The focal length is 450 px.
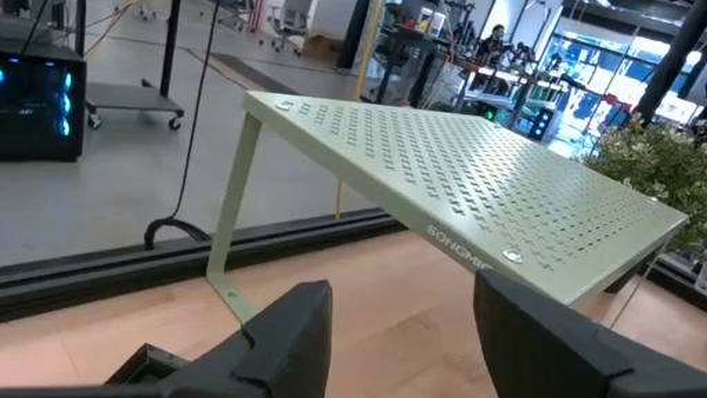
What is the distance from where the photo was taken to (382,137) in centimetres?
30.1

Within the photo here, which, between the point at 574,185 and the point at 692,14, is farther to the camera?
the point at 692,14

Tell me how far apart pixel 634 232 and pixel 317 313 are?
270mm

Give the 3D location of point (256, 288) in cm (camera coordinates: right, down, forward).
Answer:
(-7.9, 7.3, 36.5)

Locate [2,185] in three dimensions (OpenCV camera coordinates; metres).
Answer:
(-1.389, -0.052, 1.768)

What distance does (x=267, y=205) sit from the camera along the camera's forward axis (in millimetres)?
2176

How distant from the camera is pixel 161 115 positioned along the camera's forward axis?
2942 mm

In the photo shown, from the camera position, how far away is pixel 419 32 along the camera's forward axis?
12.606 ft

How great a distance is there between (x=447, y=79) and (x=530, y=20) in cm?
90.4

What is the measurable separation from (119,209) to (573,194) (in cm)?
190.1

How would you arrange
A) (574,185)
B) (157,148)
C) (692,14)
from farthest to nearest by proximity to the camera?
(157,148)
(692,14)
(574,185)

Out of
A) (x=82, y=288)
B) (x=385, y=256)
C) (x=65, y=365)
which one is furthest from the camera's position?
(x=385, y=256)

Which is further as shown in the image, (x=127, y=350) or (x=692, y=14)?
(x=692, y=14)

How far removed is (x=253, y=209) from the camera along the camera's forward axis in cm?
211.2

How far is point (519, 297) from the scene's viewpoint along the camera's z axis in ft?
0.282

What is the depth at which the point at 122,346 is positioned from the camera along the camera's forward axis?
275 mm

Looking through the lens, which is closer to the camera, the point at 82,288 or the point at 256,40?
the point at 82,288

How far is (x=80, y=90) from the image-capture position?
212.1 centimetres

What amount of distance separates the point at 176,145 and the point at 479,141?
8.087 ft

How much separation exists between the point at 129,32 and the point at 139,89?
1419 mm

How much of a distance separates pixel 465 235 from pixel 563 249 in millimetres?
58

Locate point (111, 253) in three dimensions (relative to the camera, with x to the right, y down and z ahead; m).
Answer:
(-0.179, 0.040, 0.330)

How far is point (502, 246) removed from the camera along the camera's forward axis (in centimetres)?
19.5
